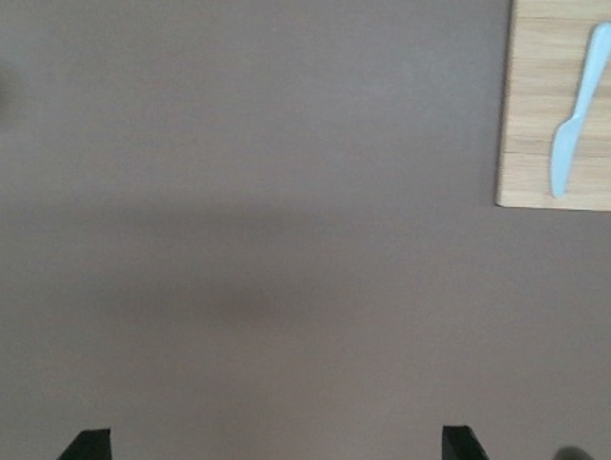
Could you work out the distance between the surface at (129, 39) and the surface at (35, 25)?
(a) 4 centimeters
(b) 10 centimeters
(c) 2 centimeters
(d) 6 centimeters
=> b
How far is the surface at (455, 414) from where the picture was taken?
(a) 122 centimeters
(b) 33 centimeters
(c) 235 centimeters
(d) 63 centimeters
=> d
Depth to the surface at (239, 353), please.
(a) 109 centimeters
(b) 37 centimeters
(c) 187 centimeters
(d) 63 centimeters
=> d
So how far away from us is the surface at (129, 39) in this picture?
(a) 58 centimeters
(b) 84 centimeters
(c) 41 centimeters
(d) 28 centimeters
=> a
how far is it the surface at (239, 353) to the surface at (101, 291)
(a) 17 centimeters
(b) 47 centimeters
(c) 28 centimeters
=> a
Distance of the surface at (35, 25) from camera < 88 centimeters?
(a) No
(b) Yes
=> b
Estimate depth: the surface at (91, 265).
(a) 63 centimeters
(b) 30 centimeters
=> a
What's the spatial distance between the surface at (455, 414) and the surface at (91, 265)?
(a) 44 centimeters
(b) 75 centimeters
=> a
